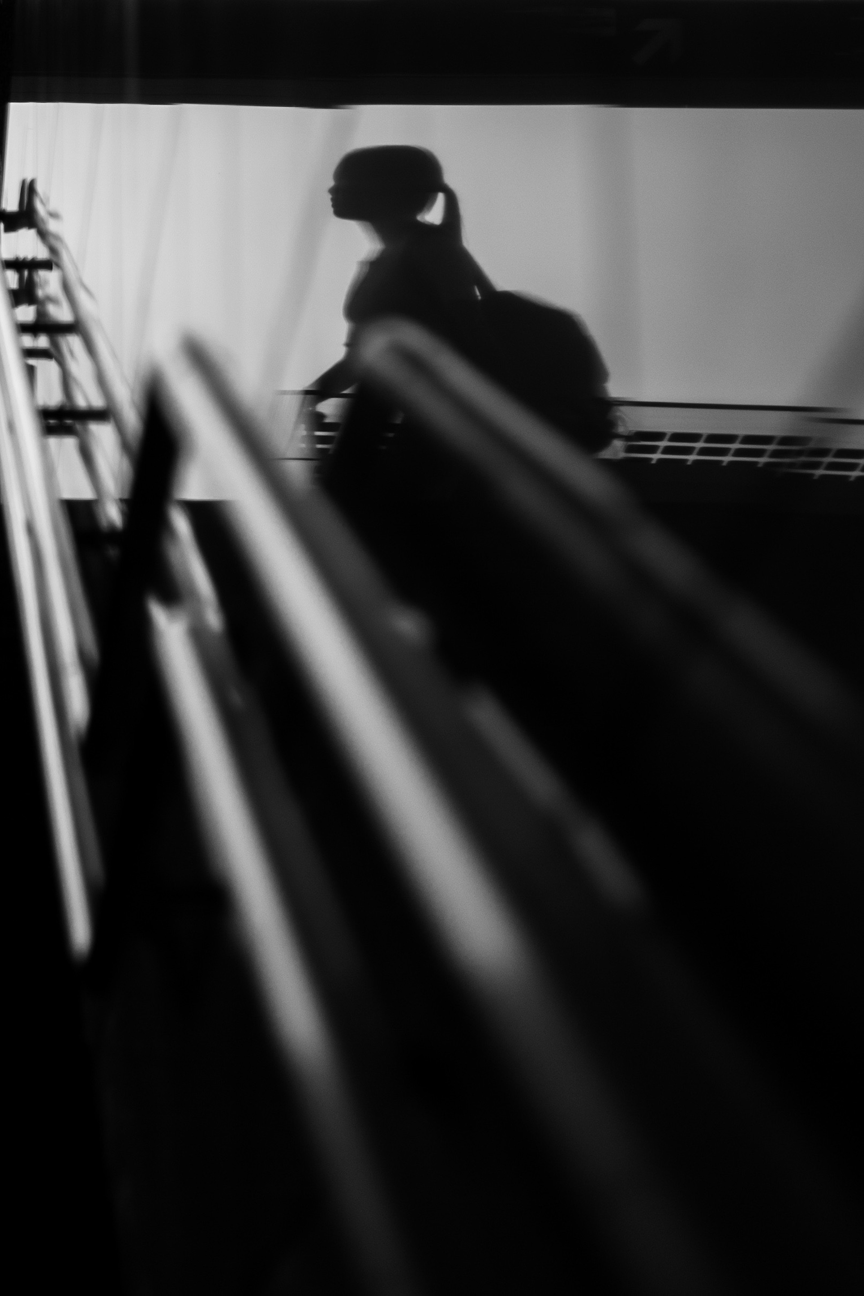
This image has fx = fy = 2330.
The silhouetted person at (461, 296) sits 14.5 ft from the camera.
The photo places the backpack at a depth of 13.6 ft.
Pixel (37, 1007) has a depth from the camera of 12.0 ft.
The backpack at (539, 360) lies at a distance from the silhouetted person at (461, 296) of about 1.1 ft.
